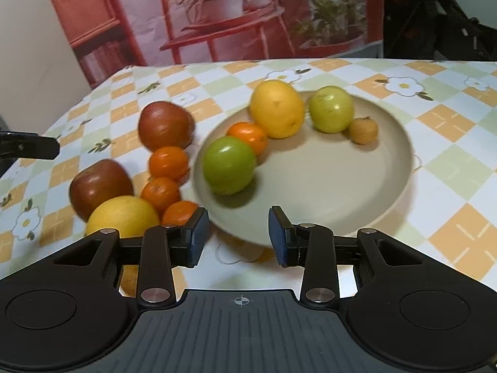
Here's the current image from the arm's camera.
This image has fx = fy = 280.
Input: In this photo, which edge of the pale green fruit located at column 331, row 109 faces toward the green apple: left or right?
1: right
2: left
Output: 2
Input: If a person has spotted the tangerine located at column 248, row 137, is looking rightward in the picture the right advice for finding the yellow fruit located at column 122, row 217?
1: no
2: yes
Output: 1
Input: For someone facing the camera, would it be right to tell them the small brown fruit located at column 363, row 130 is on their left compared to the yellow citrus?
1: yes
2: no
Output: 1
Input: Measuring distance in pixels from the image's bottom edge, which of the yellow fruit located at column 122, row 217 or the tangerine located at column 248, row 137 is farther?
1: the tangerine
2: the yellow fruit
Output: 1
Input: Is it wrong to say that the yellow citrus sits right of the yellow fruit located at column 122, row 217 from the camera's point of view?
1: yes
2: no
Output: 2
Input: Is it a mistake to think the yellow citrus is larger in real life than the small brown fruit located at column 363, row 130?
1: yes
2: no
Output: 2
